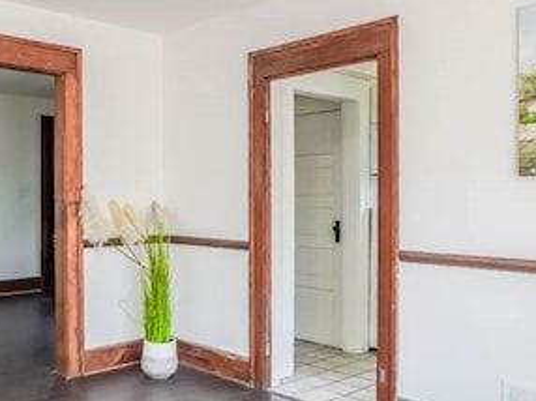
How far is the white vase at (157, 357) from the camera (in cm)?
425.4
